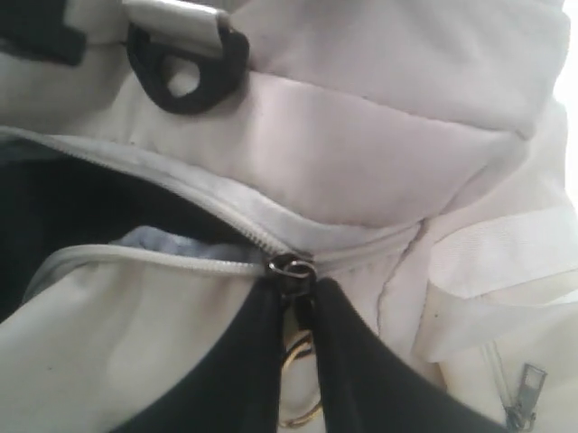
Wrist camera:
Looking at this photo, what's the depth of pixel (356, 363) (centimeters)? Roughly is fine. Approximately 8 centimeters.
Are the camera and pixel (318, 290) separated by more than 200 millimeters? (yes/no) no
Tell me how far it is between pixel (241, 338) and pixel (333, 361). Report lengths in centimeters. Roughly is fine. I'd say 2 centimeters.
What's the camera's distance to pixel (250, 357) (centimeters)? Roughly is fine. About 8 centimeters.
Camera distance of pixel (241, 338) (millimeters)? Roughly 88 millimeters.
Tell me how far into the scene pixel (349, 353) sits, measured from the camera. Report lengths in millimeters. Roughly 82 millimeters from the viewpoint.
